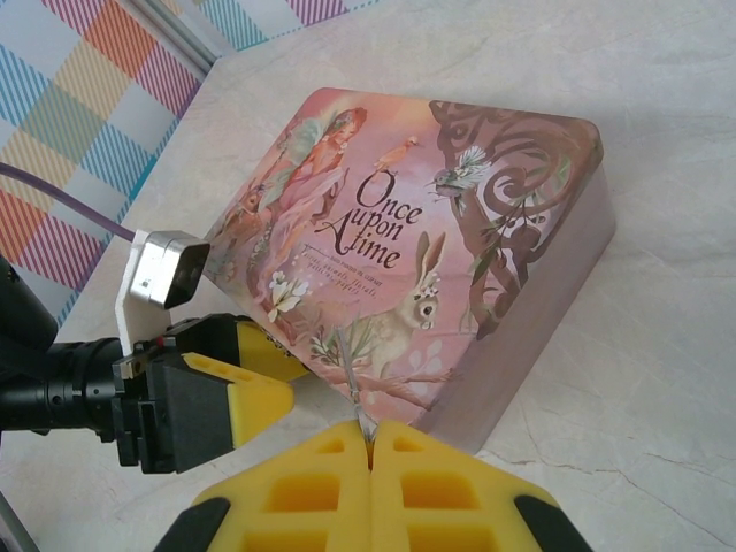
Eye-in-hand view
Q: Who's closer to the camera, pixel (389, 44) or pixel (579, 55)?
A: pixel (579, 55)
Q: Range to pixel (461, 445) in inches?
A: 9.2 in
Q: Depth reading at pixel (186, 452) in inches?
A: 9.3 in
